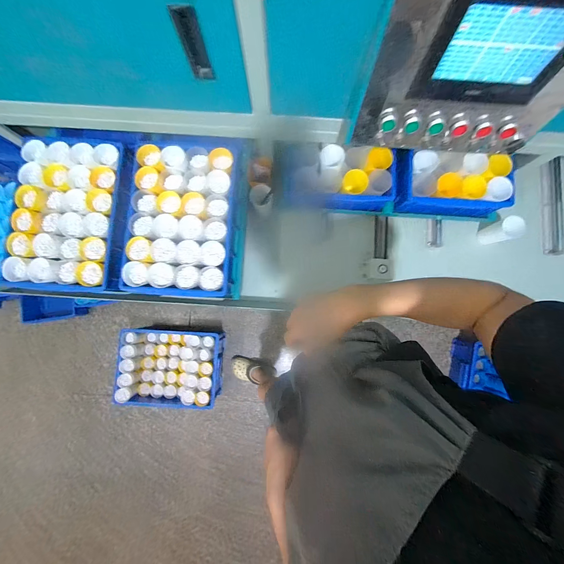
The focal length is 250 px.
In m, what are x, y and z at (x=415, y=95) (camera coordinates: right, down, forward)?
(0.234, -0.326, 0.431)

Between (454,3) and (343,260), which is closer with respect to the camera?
(454,3)

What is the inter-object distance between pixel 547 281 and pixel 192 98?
1245mm

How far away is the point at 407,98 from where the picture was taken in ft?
1.439

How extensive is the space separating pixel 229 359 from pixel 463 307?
3.858 feet

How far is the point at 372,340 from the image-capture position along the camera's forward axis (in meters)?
0.514

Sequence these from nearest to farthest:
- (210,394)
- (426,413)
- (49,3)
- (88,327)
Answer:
1. (426,413)
2. (49,3)
3. (210,394)
4. (88,327)

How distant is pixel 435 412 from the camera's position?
21.2 centimetres

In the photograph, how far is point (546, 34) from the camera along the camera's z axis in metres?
0.338

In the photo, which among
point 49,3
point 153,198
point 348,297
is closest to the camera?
point 348,297

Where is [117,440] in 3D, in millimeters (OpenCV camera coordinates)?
(-874, 842, 1316)

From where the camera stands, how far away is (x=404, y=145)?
510 millimetres

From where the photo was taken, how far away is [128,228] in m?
0.634

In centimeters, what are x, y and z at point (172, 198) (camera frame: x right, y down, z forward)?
(-28.8, -21.8, 64.7)

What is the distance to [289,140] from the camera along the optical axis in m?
0.642

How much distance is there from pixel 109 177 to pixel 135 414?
121.9cm

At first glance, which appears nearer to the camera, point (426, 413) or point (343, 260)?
point (426, 413)

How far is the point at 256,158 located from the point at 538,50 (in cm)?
56.5

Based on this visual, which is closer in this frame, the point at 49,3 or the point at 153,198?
the point at 49,3

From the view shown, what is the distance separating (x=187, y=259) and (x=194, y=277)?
0.049 m

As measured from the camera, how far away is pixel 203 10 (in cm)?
36.9

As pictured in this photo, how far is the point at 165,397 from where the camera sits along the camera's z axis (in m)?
1.190

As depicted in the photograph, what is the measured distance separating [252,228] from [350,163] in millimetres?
325
